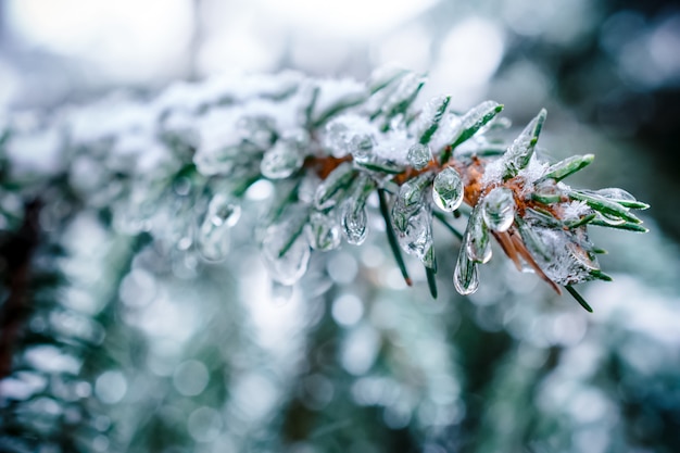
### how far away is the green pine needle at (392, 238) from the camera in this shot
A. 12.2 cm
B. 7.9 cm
A. 12.2 cm

